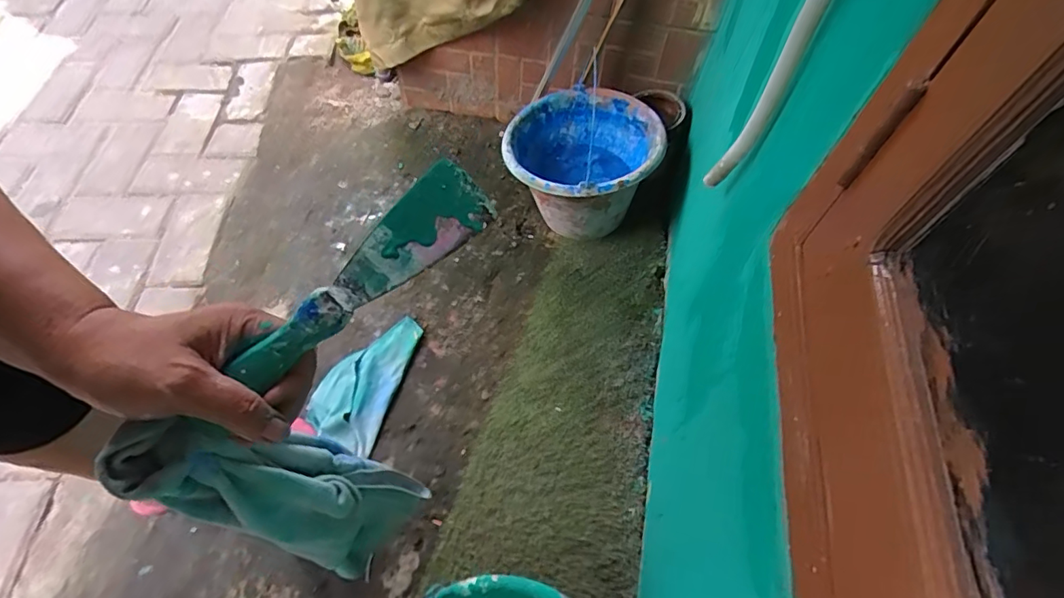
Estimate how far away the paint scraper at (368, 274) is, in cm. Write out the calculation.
Edges: (255, 392), (474, 182)
True span ≈ 18.3 cm
Span in pixels = √((474 − 255)² + (392 − 182)²) = 303 px
Focal length ≈ 510 px
Depth = focal length × true span ÷ span in pixels = 510 × 18.3 ÷ 303 = 30.8 cm
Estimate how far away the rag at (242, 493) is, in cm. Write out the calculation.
Edges: (118, 429), (397, 531)
True span ≈ 23.3 cm
Span in pixels = √((397 − 118)² + (531 − 429)²) = 297 px
Depth = focal length × true span ÷ span in pixels = 510 × 23.3 ÷ 297 = 40.0 cm
